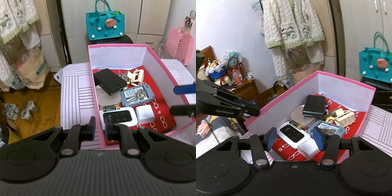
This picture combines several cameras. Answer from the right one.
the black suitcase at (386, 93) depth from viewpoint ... 57.8 cm.
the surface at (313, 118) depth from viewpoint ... 30.6 cm.
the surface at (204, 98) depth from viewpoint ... 13.5 cm.
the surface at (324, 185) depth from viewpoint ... 3.8 cm.
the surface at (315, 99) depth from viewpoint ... 34.7 cm.
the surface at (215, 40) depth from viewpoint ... 97.3 cm.
